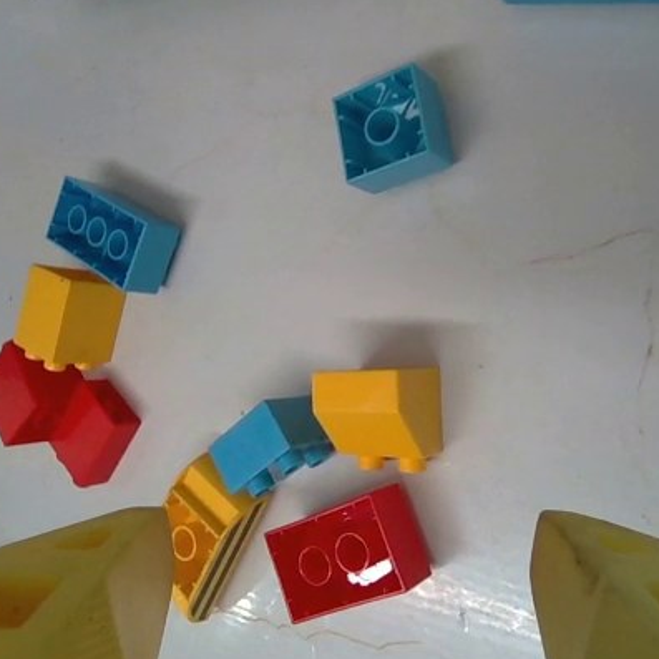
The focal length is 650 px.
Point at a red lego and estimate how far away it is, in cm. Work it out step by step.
Position in the image: (347, 555)
Endpoints: (278, 578), (421, 530)
Apparent span = √((421 − 278)² + (578 − 530)²) = 151 px
Real span ≈ 5.2 cm
Depth = focal length × real span / apparent span = 650 × 5.2 / 151 = 22.4 cm
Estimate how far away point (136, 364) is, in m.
0.302
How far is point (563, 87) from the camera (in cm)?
20.5
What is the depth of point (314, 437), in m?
0.228
